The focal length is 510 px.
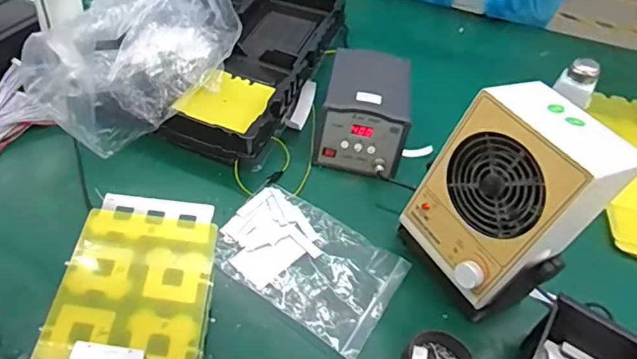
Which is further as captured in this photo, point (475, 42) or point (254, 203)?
point (475, 42)

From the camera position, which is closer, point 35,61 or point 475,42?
point 35,61

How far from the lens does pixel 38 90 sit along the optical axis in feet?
2.457

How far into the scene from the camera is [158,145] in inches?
30.27

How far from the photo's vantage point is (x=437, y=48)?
1.162 metres

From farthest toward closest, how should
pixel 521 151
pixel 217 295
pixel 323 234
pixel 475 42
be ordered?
pixel 475 42
pixel 323 234
pixel 217 295
pixel 521 151

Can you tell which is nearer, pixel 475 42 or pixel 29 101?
pixel 29 101

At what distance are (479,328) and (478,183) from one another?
0.618 ft

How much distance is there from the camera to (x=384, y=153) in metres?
0.782

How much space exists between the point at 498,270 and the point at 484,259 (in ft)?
0.062

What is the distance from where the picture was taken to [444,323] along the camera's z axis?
658 mm

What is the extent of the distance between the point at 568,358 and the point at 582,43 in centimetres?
67.2

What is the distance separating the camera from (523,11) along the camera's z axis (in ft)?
3.763

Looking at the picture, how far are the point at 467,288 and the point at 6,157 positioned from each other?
0.656 meters

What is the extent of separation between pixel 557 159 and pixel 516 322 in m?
0.241

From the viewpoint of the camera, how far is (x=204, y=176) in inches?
29.47

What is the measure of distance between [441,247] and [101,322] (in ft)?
1.314

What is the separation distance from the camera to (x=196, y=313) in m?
0.454

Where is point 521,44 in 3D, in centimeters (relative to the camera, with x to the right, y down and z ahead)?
(39.9, -27.4, 111.3)

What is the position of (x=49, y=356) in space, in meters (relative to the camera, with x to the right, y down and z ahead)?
(-0.224, 0.148, 0.396)

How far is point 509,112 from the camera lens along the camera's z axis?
0.556m

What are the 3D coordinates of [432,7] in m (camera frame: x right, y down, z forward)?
(0.242, -0.380, 1.172)

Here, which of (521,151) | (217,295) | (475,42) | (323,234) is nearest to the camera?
(521,151)
